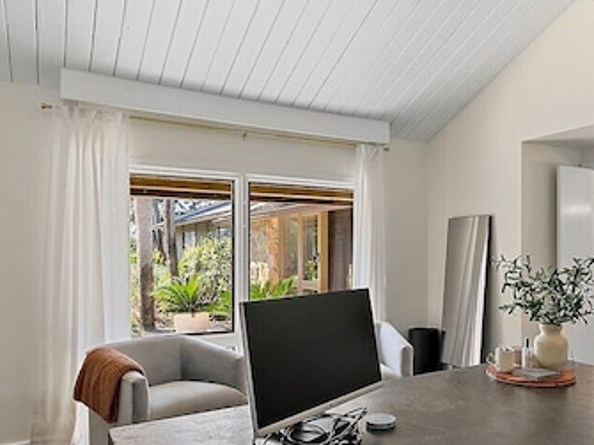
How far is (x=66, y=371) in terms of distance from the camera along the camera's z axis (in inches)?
149

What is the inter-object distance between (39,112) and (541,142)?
356 cm

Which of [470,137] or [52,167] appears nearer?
[52,167]

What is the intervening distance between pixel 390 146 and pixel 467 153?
73cm

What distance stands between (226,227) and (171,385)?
139cm

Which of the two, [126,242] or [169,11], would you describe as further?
[126,242]

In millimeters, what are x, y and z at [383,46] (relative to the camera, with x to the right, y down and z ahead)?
(623, -1220, 3900)

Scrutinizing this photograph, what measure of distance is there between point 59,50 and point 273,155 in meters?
1.65

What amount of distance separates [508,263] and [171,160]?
8.79ft

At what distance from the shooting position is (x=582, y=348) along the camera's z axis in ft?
13.8

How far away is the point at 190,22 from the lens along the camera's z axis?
351cm

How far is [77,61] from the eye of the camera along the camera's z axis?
3782 mm

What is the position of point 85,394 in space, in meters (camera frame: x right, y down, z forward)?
(-1.20, 1.01, 3.42)

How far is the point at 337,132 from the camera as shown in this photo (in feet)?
15.3

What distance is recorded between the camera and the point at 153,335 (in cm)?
413

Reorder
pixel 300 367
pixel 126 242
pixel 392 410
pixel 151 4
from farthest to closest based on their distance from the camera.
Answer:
pixel 126 242, pixel 151 4, pixel 392 410, pixel 300 367

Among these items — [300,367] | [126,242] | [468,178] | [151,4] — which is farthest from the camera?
[468,178]

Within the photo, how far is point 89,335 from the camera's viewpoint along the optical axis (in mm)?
3867

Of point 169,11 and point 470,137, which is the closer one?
point 169,11

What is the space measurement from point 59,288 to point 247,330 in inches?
112

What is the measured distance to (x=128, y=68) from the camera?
389 centimetres

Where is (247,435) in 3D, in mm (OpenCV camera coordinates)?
(-135, 609, 1588)

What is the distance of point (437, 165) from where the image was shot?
17.0ft
